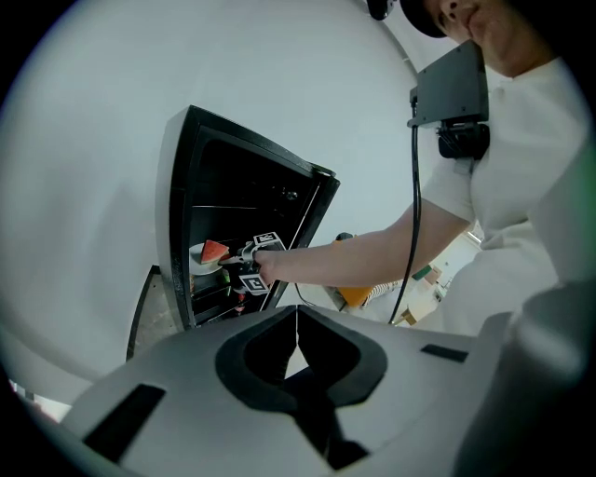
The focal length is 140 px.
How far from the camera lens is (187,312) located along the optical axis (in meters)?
0.295

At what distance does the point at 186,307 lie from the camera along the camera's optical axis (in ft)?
0.934

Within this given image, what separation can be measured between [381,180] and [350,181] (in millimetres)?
484

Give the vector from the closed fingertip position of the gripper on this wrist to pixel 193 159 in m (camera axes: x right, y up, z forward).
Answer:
(-0.153, 0.161, 0.043)

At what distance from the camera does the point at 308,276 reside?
27.3 cm

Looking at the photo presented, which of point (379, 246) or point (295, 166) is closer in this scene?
point (379, 246)

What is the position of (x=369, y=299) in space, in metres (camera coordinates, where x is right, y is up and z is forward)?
(0.739, -0.645, 1.294)

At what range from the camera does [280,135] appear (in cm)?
81.3

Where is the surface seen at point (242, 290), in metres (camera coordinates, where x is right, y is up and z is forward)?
(-0.136, -0.131, 0.322)

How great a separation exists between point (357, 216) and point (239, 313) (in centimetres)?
151.7

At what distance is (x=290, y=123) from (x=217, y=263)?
944 millimetres

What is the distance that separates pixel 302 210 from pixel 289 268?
8.88 inches

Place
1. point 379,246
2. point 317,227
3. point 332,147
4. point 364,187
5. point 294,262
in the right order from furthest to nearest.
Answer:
point 364,187
point 332,147
point 317,227
point 294,262
point 379,246

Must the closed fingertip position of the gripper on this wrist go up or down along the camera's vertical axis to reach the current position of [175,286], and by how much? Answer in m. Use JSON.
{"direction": "down", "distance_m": 0.053}

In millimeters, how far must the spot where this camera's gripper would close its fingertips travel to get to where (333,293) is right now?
1660

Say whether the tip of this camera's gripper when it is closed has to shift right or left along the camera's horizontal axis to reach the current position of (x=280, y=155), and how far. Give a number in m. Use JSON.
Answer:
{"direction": "left", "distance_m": 0.043}

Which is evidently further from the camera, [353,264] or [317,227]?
[317,227]

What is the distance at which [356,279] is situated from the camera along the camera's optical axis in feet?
0.799

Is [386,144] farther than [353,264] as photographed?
Yes

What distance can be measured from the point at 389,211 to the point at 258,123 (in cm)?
195.1

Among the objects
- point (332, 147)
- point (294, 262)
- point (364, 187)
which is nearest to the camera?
point (294, 262)

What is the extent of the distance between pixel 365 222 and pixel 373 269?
1.689 metres

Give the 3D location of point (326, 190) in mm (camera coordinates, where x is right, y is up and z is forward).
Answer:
(87, 142, 409)

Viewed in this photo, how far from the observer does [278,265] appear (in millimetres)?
293

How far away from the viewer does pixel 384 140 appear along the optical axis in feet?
3.648

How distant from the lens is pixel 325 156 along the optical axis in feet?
3.358

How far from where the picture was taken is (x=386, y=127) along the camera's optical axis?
103.1 cm
